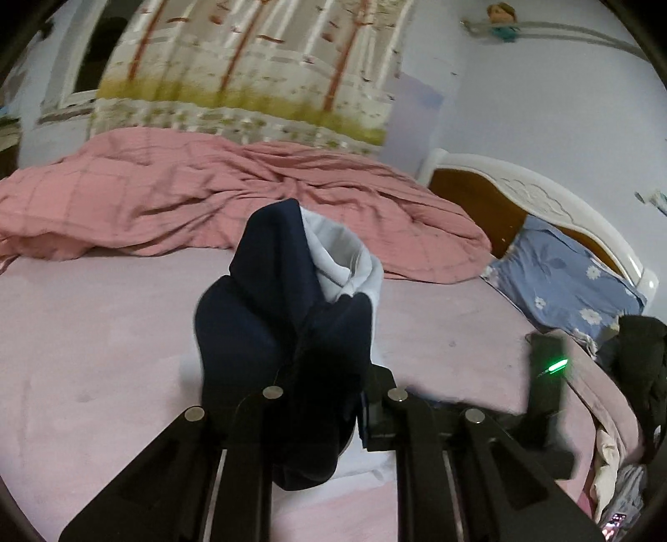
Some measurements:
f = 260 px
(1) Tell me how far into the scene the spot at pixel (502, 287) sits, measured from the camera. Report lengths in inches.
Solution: 32.7 inches
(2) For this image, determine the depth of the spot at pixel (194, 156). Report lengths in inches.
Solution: 20.7 inches
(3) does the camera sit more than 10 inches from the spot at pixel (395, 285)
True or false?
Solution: True
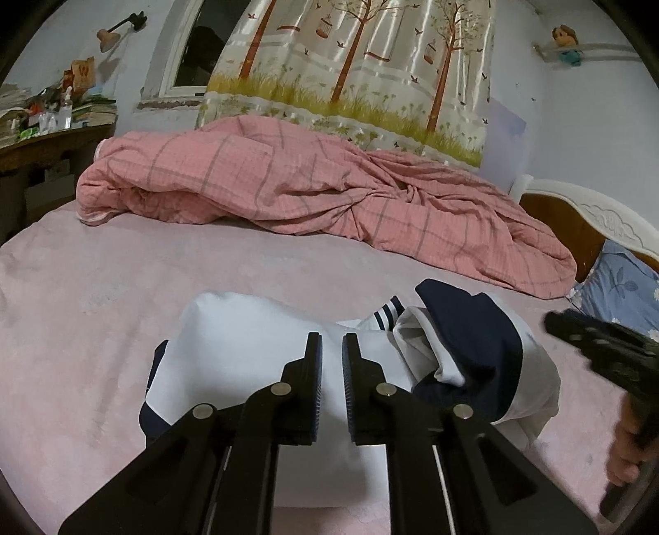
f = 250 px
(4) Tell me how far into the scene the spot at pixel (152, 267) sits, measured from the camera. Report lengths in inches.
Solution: 12.1 inches
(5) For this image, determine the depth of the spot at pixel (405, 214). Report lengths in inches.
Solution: 23.2 inches
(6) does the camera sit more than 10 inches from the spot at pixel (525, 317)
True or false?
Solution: True
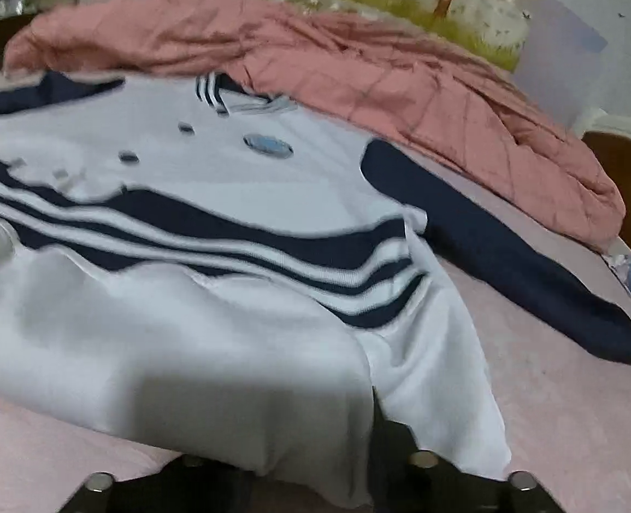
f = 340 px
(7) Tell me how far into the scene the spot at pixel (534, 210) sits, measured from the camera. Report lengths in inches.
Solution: 22.1 inches
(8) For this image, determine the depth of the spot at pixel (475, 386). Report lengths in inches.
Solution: 4.7 inches
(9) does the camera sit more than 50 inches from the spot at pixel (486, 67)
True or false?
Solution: False
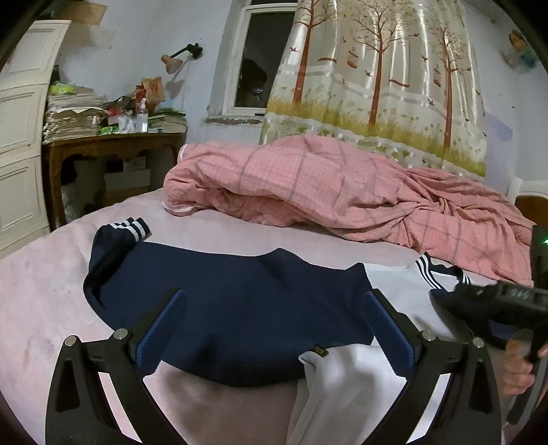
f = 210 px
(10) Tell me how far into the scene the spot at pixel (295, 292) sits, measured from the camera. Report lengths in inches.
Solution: 10.8 inches
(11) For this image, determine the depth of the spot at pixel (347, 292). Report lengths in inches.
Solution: 11.3 inches
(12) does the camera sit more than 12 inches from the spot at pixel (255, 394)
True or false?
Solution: False
